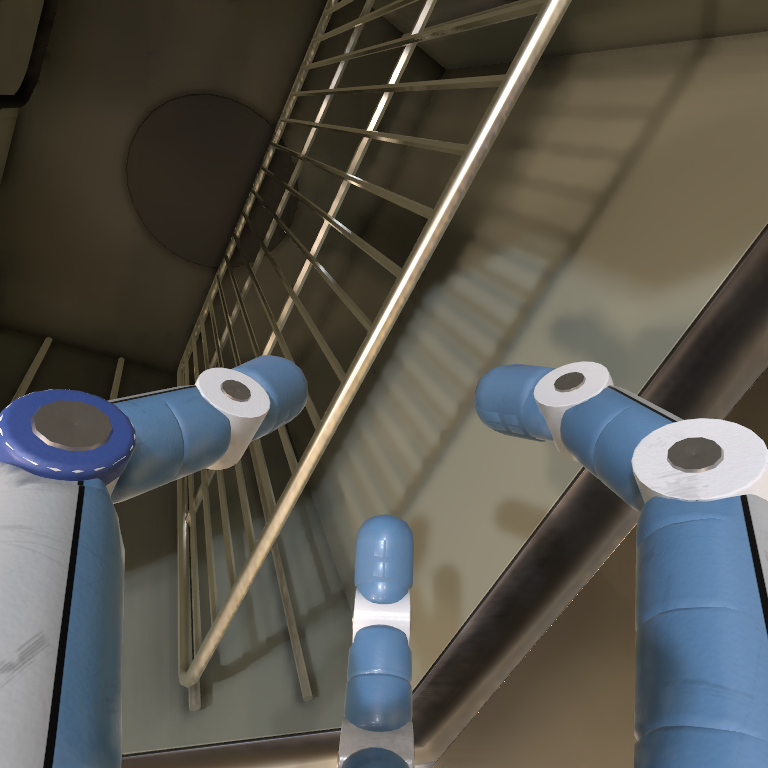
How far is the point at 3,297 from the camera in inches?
18.74

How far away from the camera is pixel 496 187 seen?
385 mm

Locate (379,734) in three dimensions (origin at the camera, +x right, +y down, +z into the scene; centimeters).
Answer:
(-0.1, 8.5, 11.4)

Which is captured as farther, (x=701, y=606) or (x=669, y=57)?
(x=669, y=57)

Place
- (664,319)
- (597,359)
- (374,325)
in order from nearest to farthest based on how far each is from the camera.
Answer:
1. (374,325)
2. (664,319)
3. (597,359)

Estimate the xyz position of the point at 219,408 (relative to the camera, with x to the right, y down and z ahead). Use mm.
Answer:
(-33, 5, 94)

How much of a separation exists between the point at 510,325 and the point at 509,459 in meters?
0.09

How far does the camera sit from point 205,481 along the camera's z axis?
13.07 inches

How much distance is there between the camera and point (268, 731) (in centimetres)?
27.4

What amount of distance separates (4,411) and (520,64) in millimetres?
175

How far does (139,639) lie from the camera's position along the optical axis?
0.28 metres

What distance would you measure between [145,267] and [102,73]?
0.575ft

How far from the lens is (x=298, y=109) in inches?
19.24

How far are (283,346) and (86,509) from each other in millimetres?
215

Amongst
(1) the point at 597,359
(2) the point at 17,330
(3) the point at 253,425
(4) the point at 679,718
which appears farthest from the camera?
(2) the point at 17,330

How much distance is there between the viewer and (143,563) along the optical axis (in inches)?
12.99

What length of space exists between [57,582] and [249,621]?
31.9cm

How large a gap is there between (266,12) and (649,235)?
1.351 ft

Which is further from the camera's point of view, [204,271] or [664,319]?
[204,271]

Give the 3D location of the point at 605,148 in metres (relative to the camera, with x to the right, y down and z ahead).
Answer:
(0.142, -0.151, 0.302)

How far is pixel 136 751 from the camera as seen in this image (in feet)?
0.77

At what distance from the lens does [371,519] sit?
14.8 cm

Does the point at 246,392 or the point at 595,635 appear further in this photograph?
the point at 595,635
